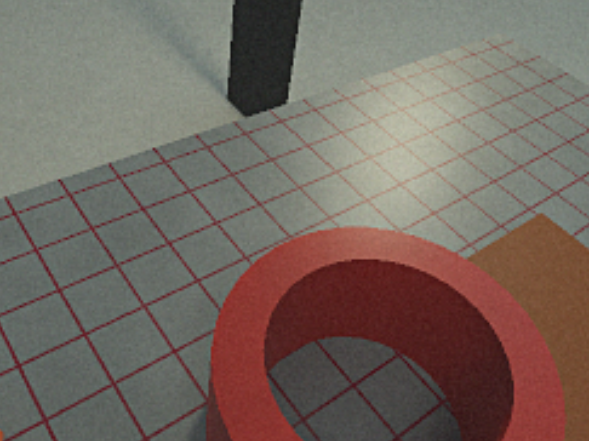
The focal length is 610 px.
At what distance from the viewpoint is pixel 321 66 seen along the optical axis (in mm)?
2076

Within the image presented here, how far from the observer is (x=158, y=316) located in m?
0.242

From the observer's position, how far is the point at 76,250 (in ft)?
0.849

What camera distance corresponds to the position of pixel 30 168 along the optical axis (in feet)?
5.108

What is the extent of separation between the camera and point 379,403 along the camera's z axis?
0.750ft

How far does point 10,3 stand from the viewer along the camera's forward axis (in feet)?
6.866

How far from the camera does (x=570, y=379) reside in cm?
23.7

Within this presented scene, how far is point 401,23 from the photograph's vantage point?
2.380 m

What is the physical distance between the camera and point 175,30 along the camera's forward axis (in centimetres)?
211.5

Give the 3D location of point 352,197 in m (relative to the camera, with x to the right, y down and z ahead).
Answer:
(0.029, -0.012, 0.304)

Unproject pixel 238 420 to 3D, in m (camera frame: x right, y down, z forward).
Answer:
(-0.015, 0.053, 0.166)
